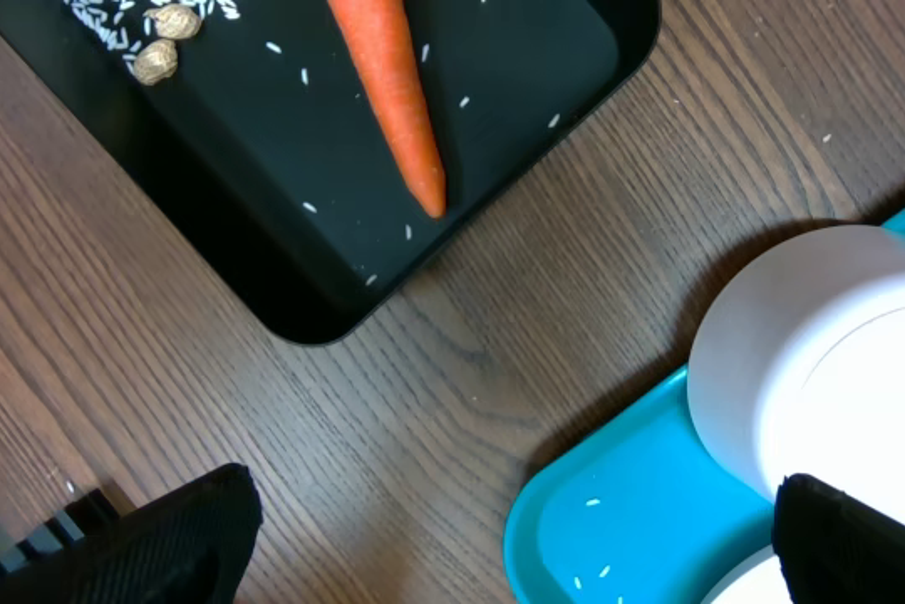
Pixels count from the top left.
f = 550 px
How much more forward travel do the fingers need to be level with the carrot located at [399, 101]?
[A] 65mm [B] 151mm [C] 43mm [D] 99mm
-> B
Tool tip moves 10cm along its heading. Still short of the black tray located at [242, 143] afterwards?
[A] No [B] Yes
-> B
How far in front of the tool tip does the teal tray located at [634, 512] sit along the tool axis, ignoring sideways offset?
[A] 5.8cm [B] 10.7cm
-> B
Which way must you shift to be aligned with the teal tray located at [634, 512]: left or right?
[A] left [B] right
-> B
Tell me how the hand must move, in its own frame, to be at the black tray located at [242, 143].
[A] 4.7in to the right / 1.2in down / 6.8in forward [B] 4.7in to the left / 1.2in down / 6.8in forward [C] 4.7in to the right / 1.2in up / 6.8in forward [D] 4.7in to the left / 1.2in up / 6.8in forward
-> D
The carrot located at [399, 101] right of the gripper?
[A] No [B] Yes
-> A
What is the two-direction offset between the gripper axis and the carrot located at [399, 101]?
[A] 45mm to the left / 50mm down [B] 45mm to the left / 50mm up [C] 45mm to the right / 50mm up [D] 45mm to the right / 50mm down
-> B
